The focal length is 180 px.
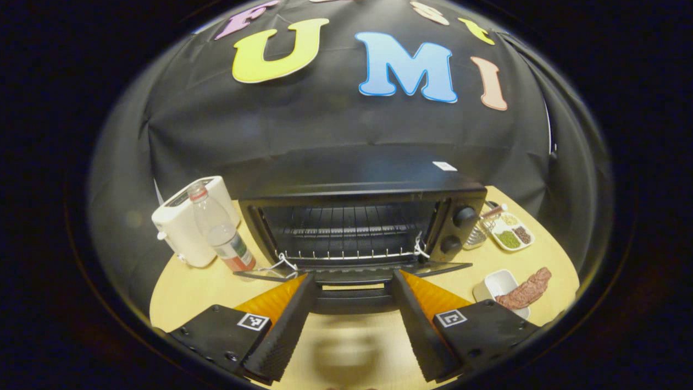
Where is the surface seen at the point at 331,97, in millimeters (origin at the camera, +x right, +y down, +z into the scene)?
(-45, -320, 436)

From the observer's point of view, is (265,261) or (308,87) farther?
(308,87)

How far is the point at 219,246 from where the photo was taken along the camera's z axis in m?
0.220

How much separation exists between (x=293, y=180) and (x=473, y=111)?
0.640m

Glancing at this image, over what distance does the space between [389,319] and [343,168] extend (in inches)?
11.03

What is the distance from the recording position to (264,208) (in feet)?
0.741

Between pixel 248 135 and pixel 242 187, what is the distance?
0.729ft

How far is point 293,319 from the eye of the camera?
0.073 metres

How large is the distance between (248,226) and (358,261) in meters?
0.199

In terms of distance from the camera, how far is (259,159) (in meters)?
0.522

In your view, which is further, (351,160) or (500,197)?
(500,197)

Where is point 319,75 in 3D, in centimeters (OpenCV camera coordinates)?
(-7.9, -39.3, 39.5)

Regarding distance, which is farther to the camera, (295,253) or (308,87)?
(308,87)

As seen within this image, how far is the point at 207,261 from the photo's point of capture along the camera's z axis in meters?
0.304

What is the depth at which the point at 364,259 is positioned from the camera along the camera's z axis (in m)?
0.296

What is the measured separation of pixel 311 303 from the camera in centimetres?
11.5

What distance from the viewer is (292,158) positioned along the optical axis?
0.348 m

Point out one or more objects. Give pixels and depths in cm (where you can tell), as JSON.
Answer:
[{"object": "plastic bottle", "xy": [219, 230], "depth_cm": 21.7}, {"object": "small white dish", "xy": [494, 284]}, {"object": "white toaster", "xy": [187, 219]}, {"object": "black electric oven", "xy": [382, 189], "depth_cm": 19.8}, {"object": "wire rack", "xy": [348, 230]}, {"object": "wooden table", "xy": [189, 288]}]
